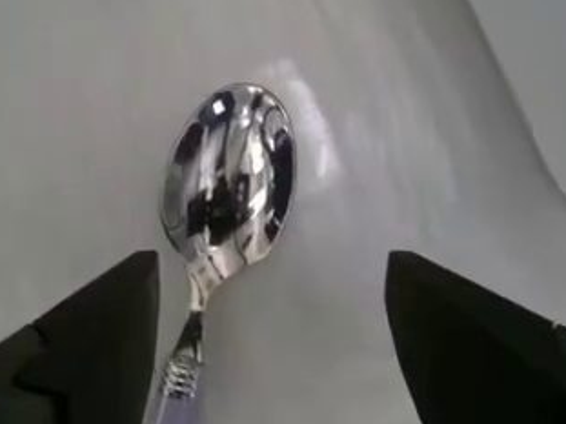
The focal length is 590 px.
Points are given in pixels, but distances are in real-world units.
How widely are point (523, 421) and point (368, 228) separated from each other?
0.095 meters

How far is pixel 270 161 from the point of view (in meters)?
0.139

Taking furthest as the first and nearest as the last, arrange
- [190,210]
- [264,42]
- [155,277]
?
[264,42], [190,210], [155,277]

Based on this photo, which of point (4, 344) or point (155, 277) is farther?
point (155, 277)

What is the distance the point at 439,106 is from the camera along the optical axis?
16.7cm

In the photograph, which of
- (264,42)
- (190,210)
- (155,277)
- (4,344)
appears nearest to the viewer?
(4,344)

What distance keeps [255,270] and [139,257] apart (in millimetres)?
63

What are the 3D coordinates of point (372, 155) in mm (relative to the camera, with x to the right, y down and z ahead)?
(24, -16, 165)

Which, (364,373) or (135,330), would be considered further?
(364,373)

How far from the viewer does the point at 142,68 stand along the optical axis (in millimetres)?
159

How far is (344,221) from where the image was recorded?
16.4 centimetres

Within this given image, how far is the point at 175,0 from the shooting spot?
160 mm

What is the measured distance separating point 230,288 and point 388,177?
5.2 cm

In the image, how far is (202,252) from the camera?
13.8 cm

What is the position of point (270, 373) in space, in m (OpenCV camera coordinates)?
(-0.004, 0.043, 0.162)

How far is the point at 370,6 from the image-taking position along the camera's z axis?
0.165m

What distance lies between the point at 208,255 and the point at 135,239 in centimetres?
3.0

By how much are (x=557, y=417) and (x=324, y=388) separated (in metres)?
0.102

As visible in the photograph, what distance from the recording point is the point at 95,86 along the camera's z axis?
6.20 inches

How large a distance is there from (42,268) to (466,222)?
0.116m

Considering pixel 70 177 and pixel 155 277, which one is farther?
pixel 70 177

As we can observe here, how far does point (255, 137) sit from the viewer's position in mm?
137

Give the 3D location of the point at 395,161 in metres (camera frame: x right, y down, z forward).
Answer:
(0.030, -0.014, 0.166)
